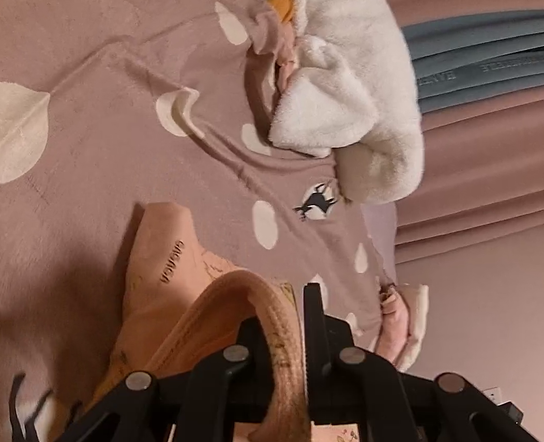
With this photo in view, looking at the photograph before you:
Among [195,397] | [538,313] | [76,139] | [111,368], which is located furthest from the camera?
[538,313]

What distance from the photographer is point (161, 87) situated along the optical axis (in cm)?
25.4

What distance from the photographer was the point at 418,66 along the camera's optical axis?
104.8cm

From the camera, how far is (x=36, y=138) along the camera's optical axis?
0.494ft

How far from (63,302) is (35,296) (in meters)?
0.020

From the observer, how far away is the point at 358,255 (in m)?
0.662

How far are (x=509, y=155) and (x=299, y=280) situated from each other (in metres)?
1.321

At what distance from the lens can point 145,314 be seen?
0.170 metres

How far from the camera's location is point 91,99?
0.632 ft

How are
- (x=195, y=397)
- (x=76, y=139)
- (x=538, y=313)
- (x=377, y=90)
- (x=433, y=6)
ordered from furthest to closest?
(x=538, y=313) > (x=433, y=6) > (x=377, y=90) > (x=76, y=139) > (x=195, y=397)

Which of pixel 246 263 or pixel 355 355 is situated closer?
pixel 355 355

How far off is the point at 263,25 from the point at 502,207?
1.585 m

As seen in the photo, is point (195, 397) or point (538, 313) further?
point (538, 313)

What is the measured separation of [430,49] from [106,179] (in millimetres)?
1249

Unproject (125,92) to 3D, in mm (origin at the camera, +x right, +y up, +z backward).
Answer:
(-122, 103, -224)

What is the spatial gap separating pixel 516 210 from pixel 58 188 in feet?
6.050

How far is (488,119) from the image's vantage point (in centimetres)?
108.6

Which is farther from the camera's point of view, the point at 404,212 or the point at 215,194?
the point at 404,212

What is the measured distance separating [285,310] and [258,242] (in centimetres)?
30.4

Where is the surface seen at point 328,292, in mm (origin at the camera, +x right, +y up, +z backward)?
(107, -138, -588)

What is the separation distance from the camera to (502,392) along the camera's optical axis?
92.5cm

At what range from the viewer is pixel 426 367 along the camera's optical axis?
1212 millimetres

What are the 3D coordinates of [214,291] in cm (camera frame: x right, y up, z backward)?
(-2.1, -2.6, -11.3)
